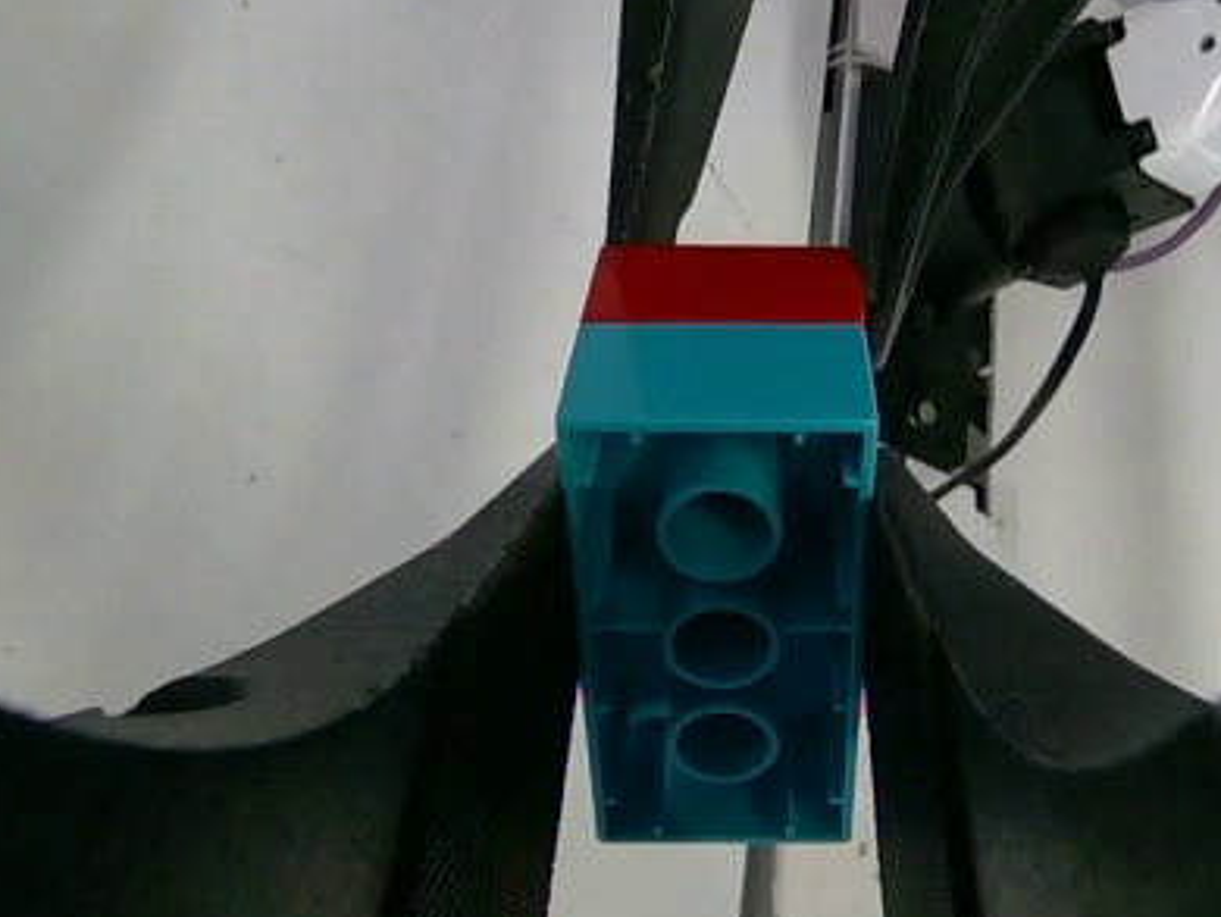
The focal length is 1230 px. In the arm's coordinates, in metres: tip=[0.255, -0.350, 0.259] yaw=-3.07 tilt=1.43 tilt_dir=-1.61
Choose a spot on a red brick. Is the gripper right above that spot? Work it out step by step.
Red brick: at (721, 292)
Spot straight below the gripper: (180, 747)
Error right in the image: about -0.013 m, after correcting for the viewing angle (in raw pixels, the point is right of the landing spot)
Error up in the image: about 0.012 m
Image right, in the arm's axes = (cos(yaw), sin(yaw)) = (cos(-3.07), sin(-3.07)) = (-0.997, -0.072)
Image up, in the arm's axes = (-sin(yaw), cos(yaw)) = (0.072, -0.997)
Move = error right * image right + error up * image up = -0.013 * (-0.997, -0.072) + 0.012 * (0.072, -0.997) = (0.014, -0.011) m
Goal = tip + move = (0.255, -0.350) + (0.014, -0.011) = (0.269, -0.361) m
Distance to move = sqrt(0.014^2 + (-0.011)^2) = 0.018 m
Lined up (within 0.02 m)? 0.018 < 0.02, so yes
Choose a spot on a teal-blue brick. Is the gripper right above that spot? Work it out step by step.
Teal-blue brick: at (718, 630)
Spot straight below the gripper: (180, 747)
Error right in the image: about -0.006 m, after correcting for the viewing angle (in raw pixels, the point is right of the landing spot)
Error up in the image: about -0.023 m, after correcting for the viewing angle (in raw pixels, the point is above the landing spot)
Image right, in the arm's axes = (cos(yaw), sin(yaw)) = (cos(-3.07), sin(-3.07)) = (-0.997, -0.072)
Image up, in the arm's axes = (-sin(yaw), cos(yaw)) = (0.072, -0.997)
Move = error right * image right + error up * image up = -0.006 * (-0.997, -0.072) + (-0.023) * (0.072, -0.997) = (0.004, 0.023) m
Goal = tip + move = (0.255, -0.350) + (0.004, 0.023) = (0.259, -0.327) m
Distance to move = sqrt(0.004^2 + 0.023^2) = 0.023 m
Lined up (within 0.02 m)? 0.023 >= 0.02, so no
